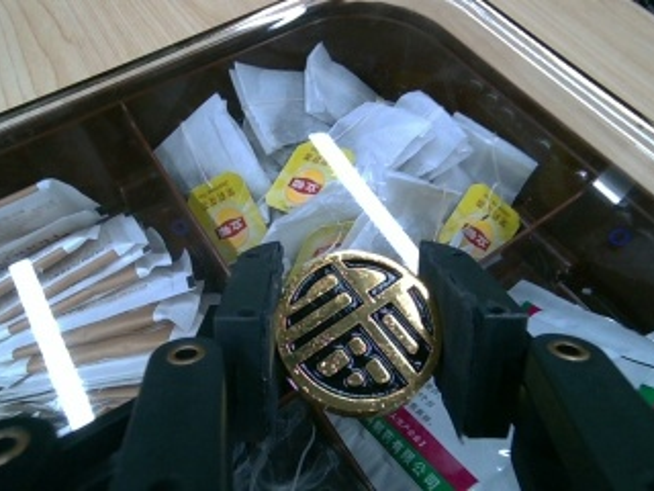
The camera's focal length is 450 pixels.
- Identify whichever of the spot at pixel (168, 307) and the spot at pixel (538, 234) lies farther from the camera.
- The spot at pixel (538, 234) lies farther out.
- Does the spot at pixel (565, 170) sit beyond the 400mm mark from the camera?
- no
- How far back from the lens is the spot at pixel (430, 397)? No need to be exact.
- It's roughly 143mm from the lens.
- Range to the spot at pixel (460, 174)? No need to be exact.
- 179mm.
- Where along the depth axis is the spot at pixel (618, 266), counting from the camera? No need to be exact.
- 166mm from the camera.
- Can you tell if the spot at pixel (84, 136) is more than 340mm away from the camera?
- no
